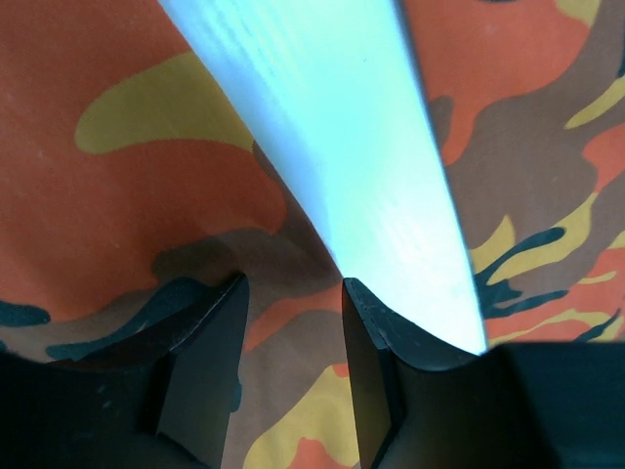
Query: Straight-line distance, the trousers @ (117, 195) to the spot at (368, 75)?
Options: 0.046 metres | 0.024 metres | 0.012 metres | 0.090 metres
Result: 0.090 metres
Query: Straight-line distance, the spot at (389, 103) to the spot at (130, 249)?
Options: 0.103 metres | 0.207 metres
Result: 0.103 metres
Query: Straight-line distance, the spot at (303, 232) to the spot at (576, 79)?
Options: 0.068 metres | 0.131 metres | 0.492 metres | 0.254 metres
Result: 0.131 metres
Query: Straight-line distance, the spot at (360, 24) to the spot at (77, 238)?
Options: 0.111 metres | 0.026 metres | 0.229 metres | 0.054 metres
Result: 0.111 metres
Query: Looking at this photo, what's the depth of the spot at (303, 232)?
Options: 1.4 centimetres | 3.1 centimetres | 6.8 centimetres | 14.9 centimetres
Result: 14.9 centimetres
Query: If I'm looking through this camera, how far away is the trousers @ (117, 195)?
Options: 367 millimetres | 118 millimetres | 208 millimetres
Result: 118 millimetres
